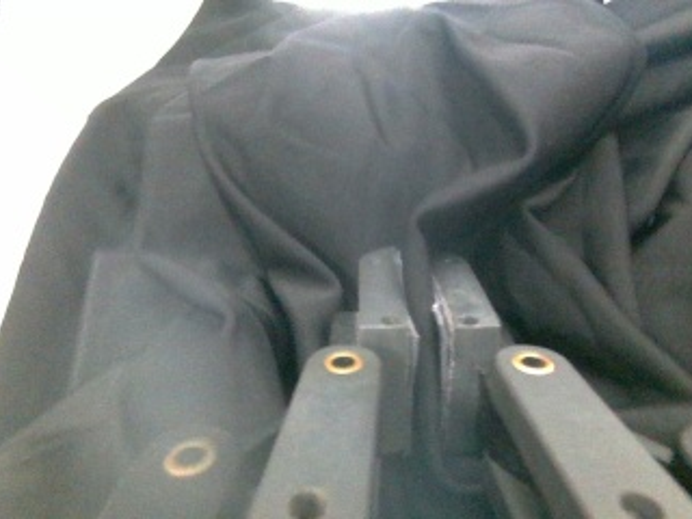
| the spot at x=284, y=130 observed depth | 0.143 m |
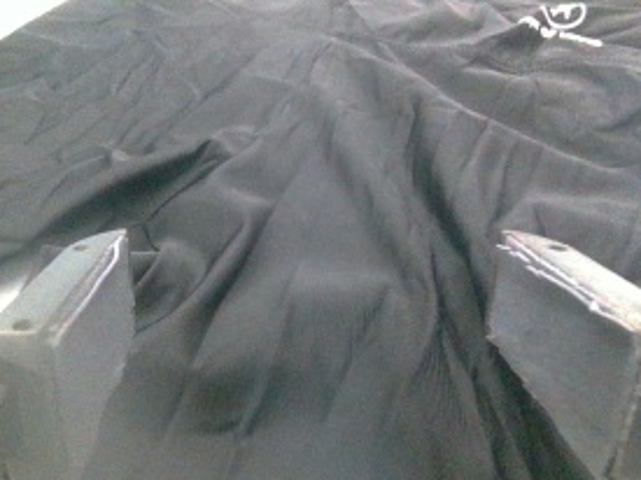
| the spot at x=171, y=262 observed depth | 0.185 m |
